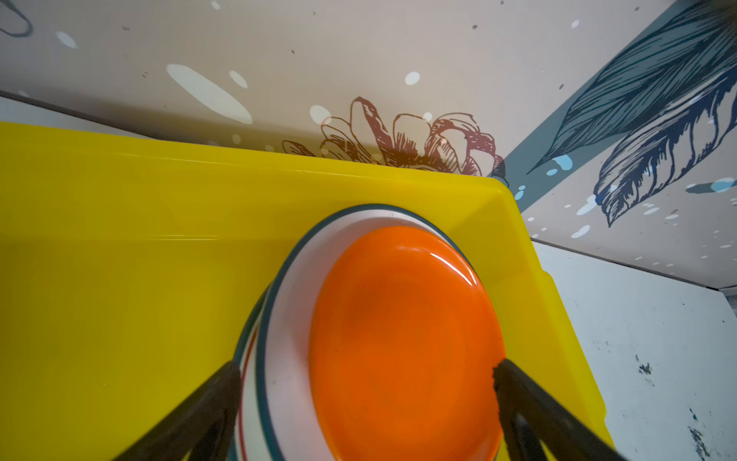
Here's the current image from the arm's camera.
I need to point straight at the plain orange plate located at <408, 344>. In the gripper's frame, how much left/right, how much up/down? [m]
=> 0.028 right; 0.052 down
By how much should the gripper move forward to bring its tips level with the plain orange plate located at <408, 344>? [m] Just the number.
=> 0.055
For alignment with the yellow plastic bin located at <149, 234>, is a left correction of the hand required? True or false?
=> true
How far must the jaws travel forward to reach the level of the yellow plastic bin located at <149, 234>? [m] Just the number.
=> 0.108
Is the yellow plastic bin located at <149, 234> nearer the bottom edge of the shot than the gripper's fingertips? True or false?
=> false
